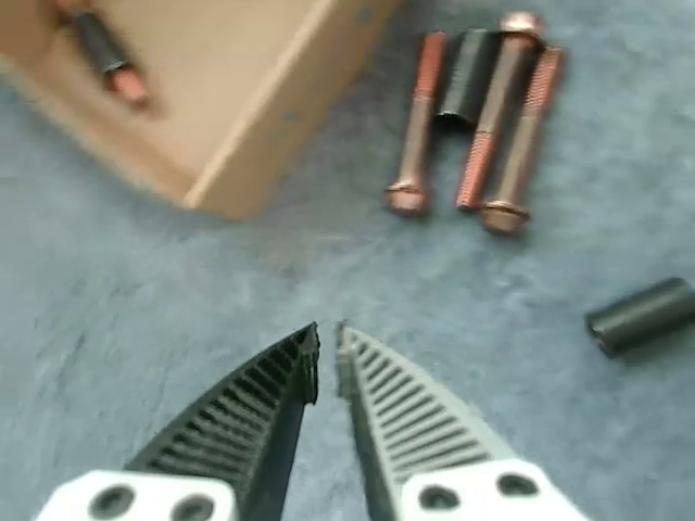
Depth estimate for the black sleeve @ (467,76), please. roughly 0.189 meters
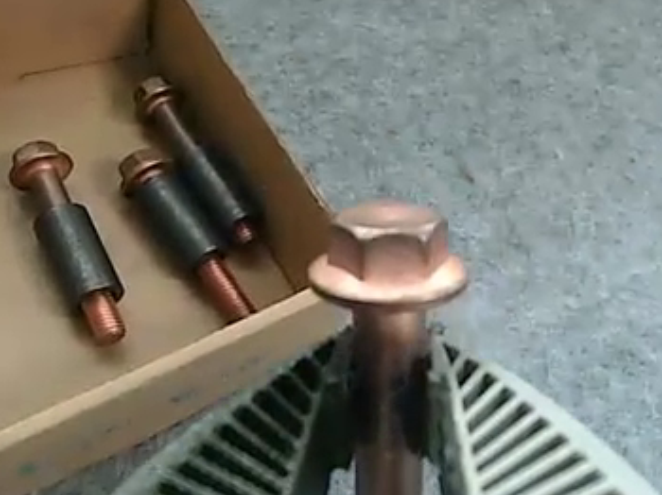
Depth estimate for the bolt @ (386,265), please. roughly 0.108 meters
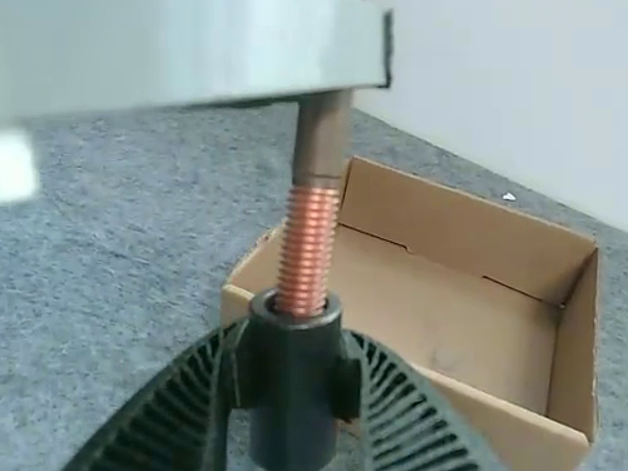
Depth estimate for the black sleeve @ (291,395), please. roughly 0.109 meters
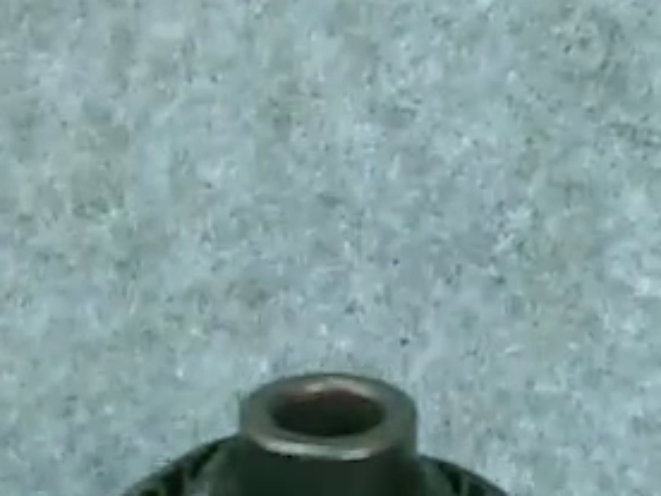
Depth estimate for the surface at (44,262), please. roughly 0.204 meters
